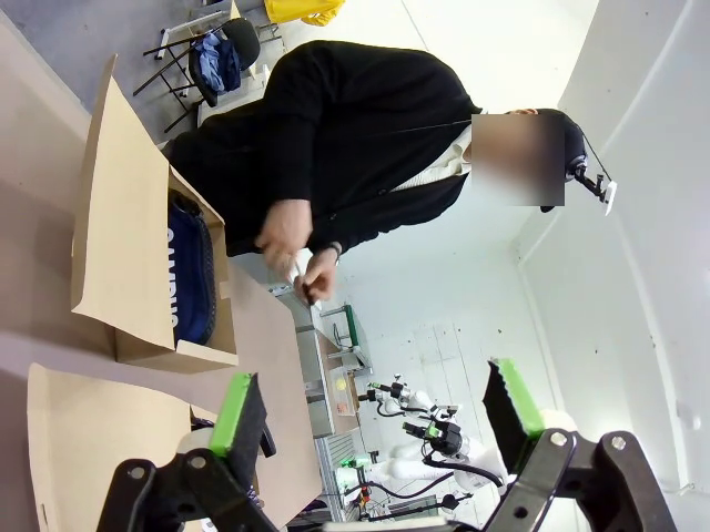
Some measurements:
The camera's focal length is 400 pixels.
[INFO] the spot at (466, 247) observed depth: 3.73 meters.
[INFO] the spot at (466, 247) ↔ the spot at (27, 103) distance: 3.71 meters.
[INFO] nearest pick (the spot at (489, 338), the spot at (681, 201)): The spot at (681, 201).
[INFO] range offset the spot at (391, 252) behind the spot at (27, 103): 3.43 meters.
[INFO] farther object (the spot at (628, 423) | the spot at (193, 482)): The spot at (628, 423).
[INFO] 3D dist the spot at (193, 482) to the spot at (391, 252): 3.67 meters.
